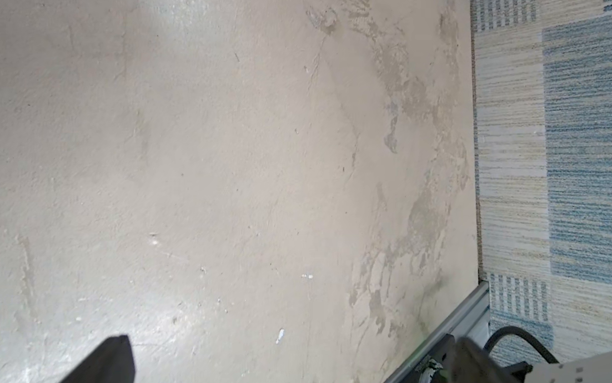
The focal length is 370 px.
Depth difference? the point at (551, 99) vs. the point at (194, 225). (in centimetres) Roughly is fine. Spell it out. forty-one centimetres
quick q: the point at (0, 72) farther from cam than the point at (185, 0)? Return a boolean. false
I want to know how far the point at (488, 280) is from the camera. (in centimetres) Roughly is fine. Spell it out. seventy-six centimetres
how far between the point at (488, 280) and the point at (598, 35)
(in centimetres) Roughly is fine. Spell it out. forty-four centimetres
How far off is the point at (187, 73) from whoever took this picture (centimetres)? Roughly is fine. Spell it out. twenty-three centimetres
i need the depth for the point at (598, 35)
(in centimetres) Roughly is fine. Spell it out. sixty centimetres
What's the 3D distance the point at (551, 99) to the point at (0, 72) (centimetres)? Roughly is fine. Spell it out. seventy-six centimetres
